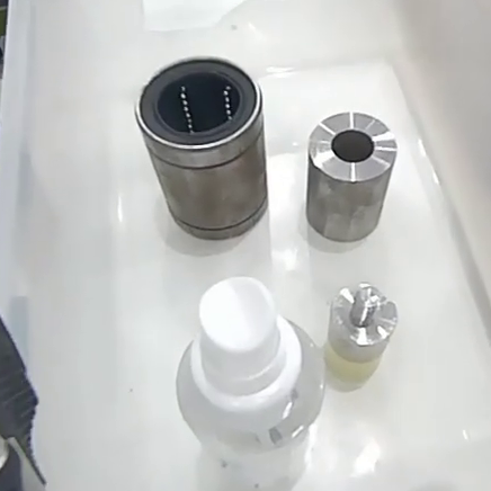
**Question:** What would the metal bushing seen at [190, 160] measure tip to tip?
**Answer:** 0.079 m.

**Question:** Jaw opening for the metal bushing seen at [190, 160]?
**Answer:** 0.046 m.

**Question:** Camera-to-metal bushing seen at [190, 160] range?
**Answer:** 0.209 m.

